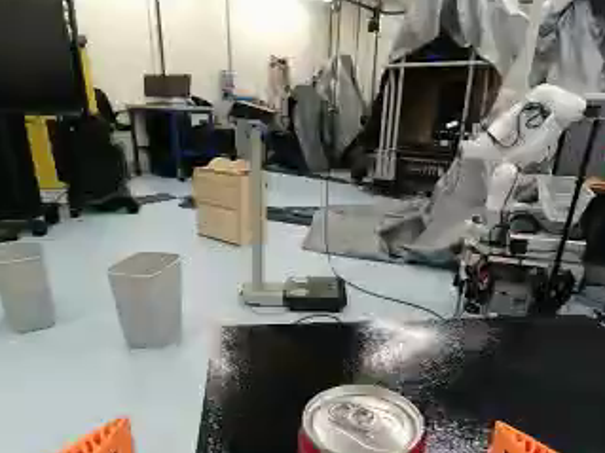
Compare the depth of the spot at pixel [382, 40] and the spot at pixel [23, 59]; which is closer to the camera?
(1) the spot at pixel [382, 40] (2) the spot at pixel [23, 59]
2

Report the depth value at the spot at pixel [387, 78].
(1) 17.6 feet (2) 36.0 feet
1

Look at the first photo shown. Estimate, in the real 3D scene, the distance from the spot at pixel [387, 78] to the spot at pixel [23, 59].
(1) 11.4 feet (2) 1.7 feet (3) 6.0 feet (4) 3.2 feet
1

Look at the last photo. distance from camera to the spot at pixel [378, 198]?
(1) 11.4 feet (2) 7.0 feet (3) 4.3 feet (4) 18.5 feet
4

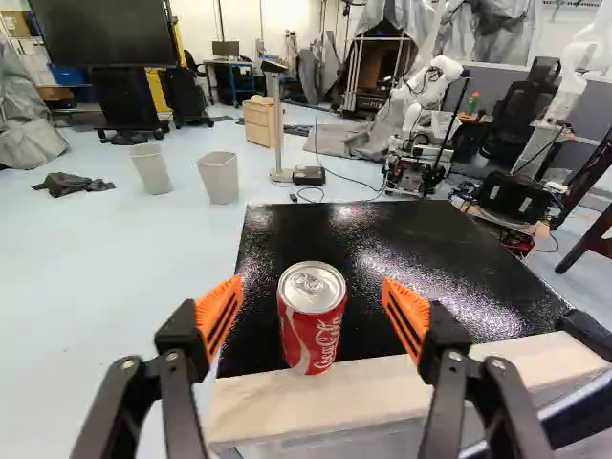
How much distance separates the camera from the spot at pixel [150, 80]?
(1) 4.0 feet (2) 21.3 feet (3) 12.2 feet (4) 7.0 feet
3

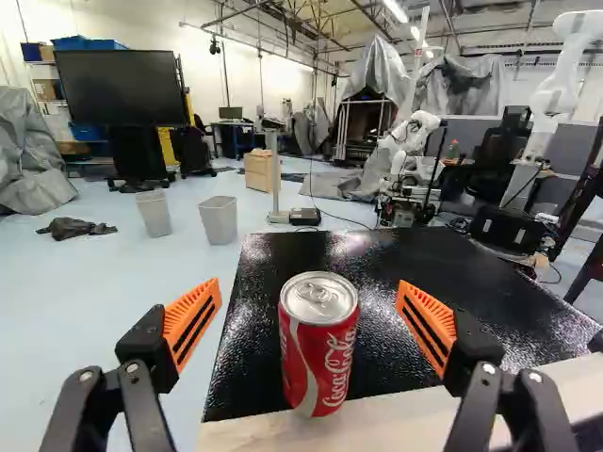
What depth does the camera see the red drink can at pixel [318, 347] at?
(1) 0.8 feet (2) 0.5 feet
2

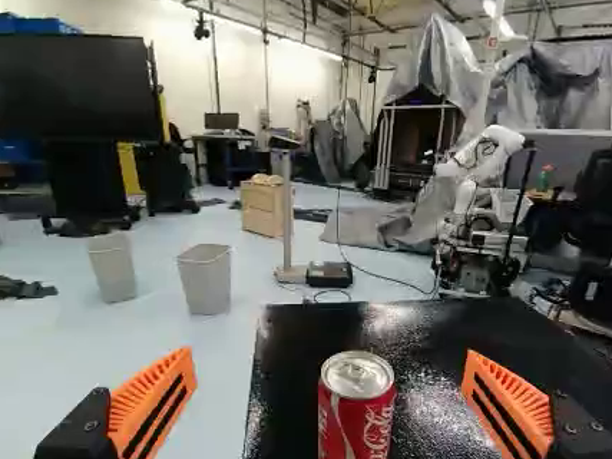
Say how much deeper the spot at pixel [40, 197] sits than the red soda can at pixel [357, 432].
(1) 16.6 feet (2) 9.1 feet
1

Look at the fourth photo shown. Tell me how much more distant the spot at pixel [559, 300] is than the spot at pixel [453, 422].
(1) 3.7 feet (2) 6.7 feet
1

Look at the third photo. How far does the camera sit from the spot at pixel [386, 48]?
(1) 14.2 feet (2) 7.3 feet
1

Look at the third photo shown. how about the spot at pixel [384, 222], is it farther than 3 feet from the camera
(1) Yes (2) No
1

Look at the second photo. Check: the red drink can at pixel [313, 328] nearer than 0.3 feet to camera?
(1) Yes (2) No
2

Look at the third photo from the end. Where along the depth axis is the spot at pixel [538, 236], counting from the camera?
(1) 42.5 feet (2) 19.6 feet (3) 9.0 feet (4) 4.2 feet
4

